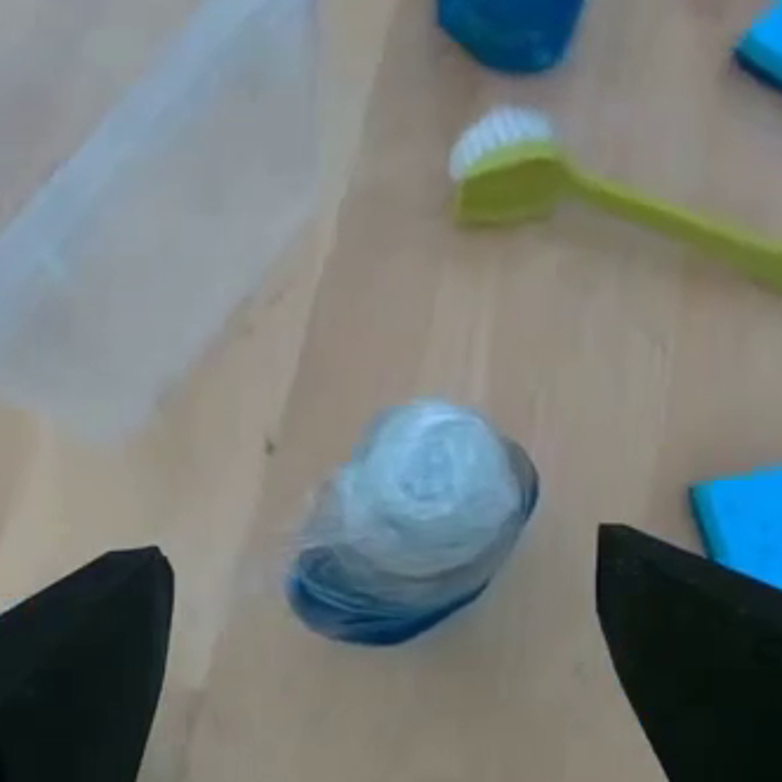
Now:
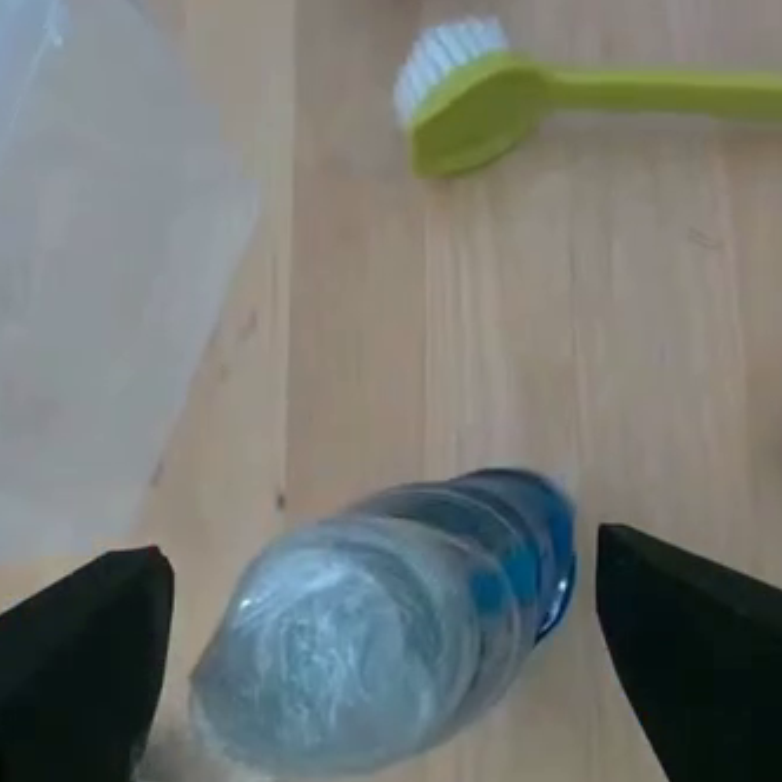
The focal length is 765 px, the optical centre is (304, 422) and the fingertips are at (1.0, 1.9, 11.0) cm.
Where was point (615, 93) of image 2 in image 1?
[620, 204]
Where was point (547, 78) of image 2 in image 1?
[572, 175]
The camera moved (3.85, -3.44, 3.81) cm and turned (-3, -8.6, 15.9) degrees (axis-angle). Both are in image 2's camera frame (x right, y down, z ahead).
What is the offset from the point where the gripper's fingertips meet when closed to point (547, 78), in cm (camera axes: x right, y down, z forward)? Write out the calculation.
Same point in image 1: (572, 175)
Lens distortion: small
Corrected for the turn = (572, 175) rotated by (3, 8.6, -15.9) degrees = (622, 27)
Disparity in x = 622 − 547 = 75 px
Pixels from centre = 622 − 304 = 318 px
Depth = (focal length × move right − pixels from centre × move ahead) / disparity = (765 × 3.85 − 318 × 3.81) / 75 = (2945.25 − 1211.58) / 75 = 1733.67 / 75 = 23.1 cm
Right of the camera = (x − centre x) × depth / focal length = (547 − 304) × 23.1 / 765 = 7.3 cm
Down from the camera = (y − centre y) × depth / focal length = (78 − 422) × 23.1 / 765 = -10.4 cm
Offset = (right, down, depth) − fingertips = (7.3, -10.4, 23.1) − (1.0, 1.9, 11.0) = (6.3, -12.3, 12.1) cm
Between the fingers? no
